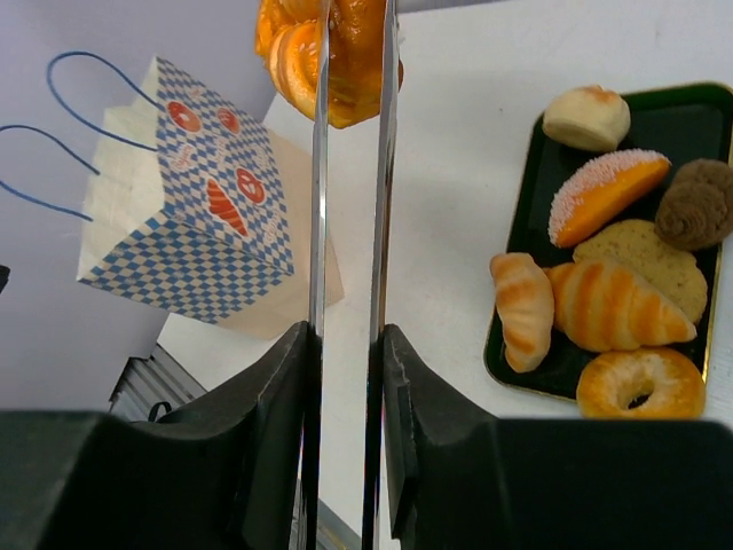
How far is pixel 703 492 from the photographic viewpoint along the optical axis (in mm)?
31

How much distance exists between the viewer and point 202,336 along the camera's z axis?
785mm

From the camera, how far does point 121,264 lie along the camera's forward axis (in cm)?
45.7

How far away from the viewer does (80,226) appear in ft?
2.471

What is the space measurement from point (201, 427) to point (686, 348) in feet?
1.384

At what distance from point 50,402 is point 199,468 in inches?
37.38

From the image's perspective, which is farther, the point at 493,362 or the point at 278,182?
the point at 278,182

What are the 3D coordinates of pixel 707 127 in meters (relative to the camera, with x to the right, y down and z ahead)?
(0.317, -0.143, 0.412)

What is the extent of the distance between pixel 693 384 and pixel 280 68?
1.151 feet

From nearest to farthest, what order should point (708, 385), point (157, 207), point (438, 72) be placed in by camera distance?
point (708, 385) < point (157, 207) < point (438, 72)

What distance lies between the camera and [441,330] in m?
0.516

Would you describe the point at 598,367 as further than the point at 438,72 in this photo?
No

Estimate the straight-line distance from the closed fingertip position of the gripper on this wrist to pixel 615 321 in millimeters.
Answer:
286

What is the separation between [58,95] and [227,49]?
1.011 ft

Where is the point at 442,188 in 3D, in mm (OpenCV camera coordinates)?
(97, -120, 577)

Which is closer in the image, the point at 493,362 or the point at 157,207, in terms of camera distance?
the point at 157,207

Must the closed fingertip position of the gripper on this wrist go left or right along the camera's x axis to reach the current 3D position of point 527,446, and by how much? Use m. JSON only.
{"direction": "right", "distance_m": 0.018}

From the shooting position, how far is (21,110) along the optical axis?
657 millimetres

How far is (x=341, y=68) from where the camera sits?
0.193 meters

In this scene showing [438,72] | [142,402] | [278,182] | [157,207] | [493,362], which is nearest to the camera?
[157,207]

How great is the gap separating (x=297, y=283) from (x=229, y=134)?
0.213 metres

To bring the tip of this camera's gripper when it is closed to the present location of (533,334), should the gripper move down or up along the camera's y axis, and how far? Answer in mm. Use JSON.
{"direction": "down", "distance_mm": 29}

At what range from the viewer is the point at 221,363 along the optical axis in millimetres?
729

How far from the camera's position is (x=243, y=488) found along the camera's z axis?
63mm

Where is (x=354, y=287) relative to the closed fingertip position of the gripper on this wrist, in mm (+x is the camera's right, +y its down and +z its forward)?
(-11, -9, 464)

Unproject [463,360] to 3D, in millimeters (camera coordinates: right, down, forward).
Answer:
(105, 86, 489)

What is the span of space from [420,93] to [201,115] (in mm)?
310
